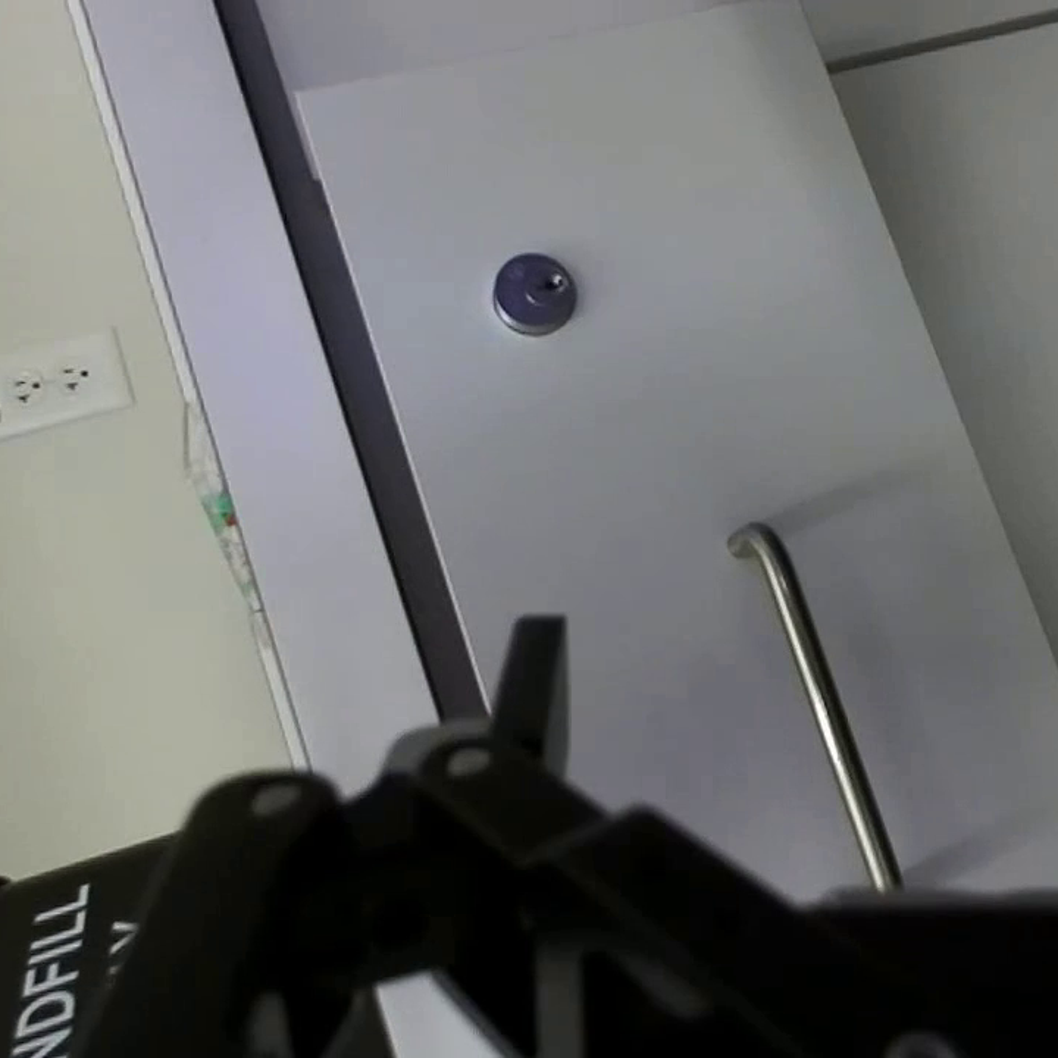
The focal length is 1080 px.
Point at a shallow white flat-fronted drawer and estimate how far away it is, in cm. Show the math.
Position in the image: (642, 428)
Endpoints: (437, 546), (934, 352)
Size in pixels = √((934 - 437)² + (546 - 352)²) = 534 px
Physical size ≈ 16.0 cm
Distance from the camera = focal length × physical size / size in pixels = 1080 × 16.0 / 534 = 32.4 cm
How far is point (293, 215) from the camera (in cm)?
33.9
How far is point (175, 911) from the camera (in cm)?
9.2
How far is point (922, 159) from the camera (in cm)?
40.6
